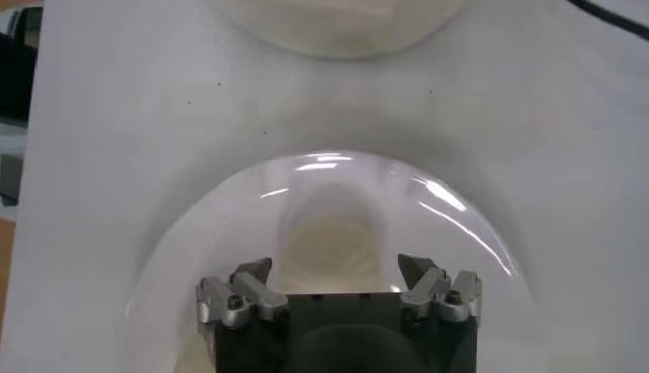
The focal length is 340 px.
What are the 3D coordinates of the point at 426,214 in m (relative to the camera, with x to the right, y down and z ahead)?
(0.080, 0.018, 0.269)

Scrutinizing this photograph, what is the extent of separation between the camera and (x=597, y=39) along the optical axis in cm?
31.2

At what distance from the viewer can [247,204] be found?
0.26m

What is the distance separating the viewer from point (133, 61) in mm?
296

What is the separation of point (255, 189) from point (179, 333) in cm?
12.5

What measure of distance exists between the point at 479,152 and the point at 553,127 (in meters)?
0.07

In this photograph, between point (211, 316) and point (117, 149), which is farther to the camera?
point (117, 149)

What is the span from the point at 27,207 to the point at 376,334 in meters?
0.31

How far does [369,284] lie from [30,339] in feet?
0.90

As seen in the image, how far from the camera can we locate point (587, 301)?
280mm

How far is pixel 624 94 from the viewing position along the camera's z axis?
1.002ft

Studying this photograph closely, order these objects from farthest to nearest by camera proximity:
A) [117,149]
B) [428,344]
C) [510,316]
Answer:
[117,149] → [510,316] → [428,344]

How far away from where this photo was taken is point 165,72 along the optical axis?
0.30 metres

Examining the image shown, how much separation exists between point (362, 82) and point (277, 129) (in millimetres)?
87

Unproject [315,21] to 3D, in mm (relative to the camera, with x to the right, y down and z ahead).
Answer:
(-10, -152, 296)

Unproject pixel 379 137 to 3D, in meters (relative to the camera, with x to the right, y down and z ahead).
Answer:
(0.046, -0.048, 0.294)

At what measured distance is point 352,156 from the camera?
0.870 ft

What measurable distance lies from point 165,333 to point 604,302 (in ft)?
1.18

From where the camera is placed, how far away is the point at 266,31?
0.963 feet

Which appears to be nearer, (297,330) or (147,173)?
(297,330)

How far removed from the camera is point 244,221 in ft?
0.86

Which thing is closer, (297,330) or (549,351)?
(297,330)

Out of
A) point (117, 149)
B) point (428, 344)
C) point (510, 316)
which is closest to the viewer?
point (428, 344)
